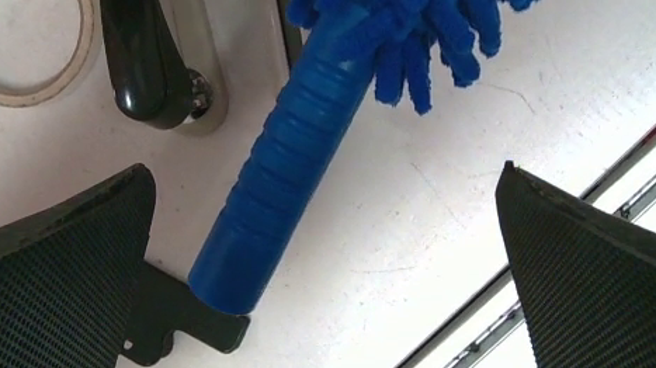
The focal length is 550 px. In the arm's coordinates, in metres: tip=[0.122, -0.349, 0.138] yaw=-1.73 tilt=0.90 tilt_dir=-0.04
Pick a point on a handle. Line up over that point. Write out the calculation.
Handle: pixel (281, 183)
Spot straight below the gripper: (330, 173)
Gap right in the image ≈ -0.014 m
Gap up in the image ≈ -0.002 m
Image right, in the arm's axes = (cos(yaw), sin(yaw)) = (cos(-1.73), sin(-1.73)) = (-0.159, -0.987)
Image up, in the arm's axes = (-sin(yaw), cos(yaw)) = (0.987, -0.159)
Move = gap right × image right + gap up × image up = -0.014 × (-0.159, -0.987) + (-0.002) × (0.987, -0.159) = (0.000, 0.014) m
Goal = tip + move = (0.122, -0.349) + (0.000, 0.014) = (0.122, -0.335) m
Length of the move = √(0.000² + 0.014²) = 0.014 m
Lined up already (within 0.02 m)? 0.014 < 0.02, so yes
